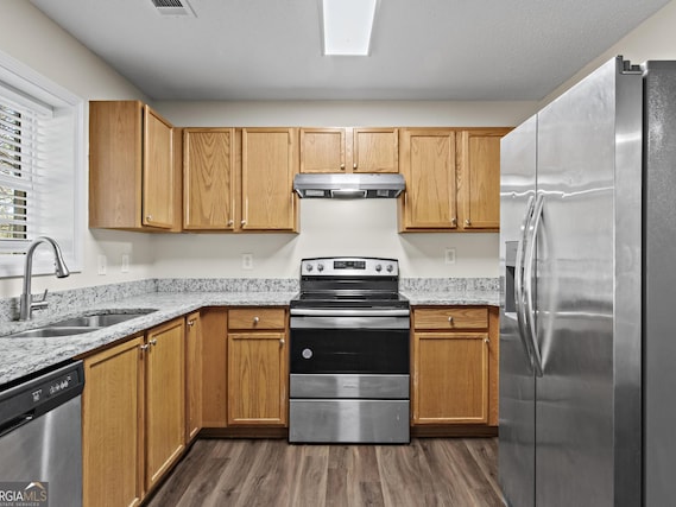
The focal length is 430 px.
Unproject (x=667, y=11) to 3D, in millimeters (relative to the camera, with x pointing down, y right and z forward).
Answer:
(-1225, 1664, 2091)

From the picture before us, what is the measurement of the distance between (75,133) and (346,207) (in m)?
1.91

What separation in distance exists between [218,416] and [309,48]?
96.9 inches

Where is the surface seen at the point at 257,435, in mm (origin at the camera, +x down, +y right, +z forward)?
(1252, -554, 2949)

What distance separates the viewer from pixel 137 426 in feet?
6.45

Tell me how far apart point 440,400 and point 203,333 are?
167cm

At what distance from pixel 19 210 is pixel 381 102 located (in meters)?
2.57

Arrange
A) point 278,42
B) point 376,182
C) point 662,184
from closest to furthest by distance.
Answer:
point 662,184
point 278,42
point 376,182

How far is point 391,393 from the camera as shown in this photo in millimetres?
2831

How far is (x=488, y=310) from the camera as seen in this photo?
2.87 metres

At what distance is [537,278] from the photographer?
144 centimetres

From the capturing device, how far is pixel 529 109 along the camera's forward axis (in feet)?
11.5

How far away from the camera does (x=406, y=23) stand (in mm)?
2316

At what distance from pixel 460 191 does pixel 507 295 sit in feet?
5.17

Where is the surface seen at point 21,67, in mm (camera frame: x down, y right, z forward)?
(-898, -1519, 2102)

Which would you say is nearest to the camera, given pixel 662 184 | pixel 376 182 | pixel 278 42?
pixel 662 184

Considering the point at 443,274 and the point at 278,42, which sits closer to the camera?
the point at 278,42

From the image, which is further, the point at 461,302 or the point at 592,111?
the point at 461,302

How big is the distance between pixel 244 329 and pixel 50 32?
2006mm

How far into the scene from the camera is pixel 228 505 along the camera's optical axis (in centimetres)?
215

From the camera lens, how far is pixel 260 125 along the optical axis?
3517 millimetres

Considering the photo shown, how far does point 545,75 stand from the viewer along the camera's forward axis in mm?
2978

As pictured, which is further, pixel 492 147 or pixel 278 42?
pixel 492 147
